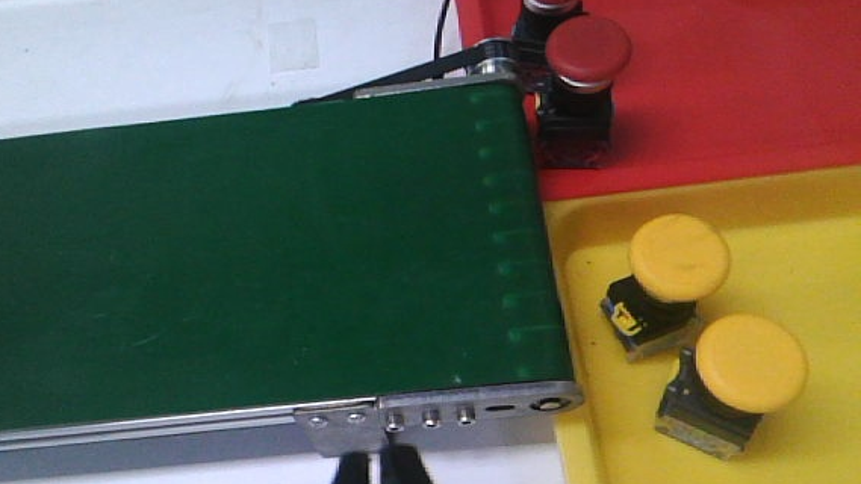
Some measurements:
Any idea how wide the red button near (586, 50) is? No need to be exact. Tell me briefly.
4 cm
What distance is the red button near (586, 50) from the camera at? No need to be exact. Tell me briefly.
Approximately 34 cm.
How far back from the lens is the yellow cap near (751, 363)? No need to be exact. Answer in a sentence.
It's roughly 27 cm from the lens.
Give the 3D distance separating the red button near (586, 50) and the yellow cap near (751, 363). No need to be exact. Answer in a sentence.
It comes to 16 cm.
